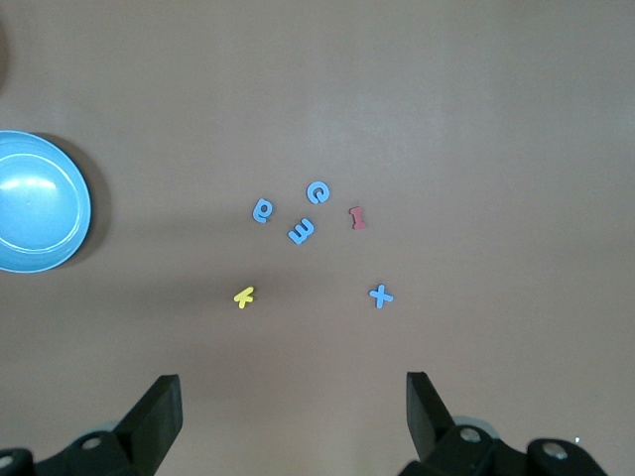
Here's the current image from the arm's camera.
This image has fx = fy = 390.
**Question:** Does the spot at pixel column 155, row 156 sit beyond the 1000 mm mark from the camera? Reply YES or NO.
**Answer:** NO

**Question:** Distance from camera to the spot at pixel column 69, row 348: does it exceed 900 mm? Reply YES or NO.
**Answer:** NO

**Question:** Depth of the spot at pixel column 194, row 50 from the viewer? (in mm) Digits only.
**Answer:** 524

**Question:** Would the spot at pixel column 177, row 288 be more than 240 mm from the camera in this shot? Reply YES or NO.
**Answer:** YES

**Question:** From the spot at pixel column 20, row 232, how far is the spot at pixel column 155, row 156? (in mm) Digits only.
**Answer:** 227

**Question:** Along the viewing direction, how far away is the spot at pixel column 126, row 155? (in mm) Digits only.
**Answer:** 546

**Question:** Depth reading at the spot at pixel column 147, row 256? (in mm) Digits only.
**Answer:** 572

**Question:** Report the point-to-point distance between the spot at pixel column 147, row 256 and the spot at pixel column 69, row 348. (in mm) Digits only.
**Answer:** 197

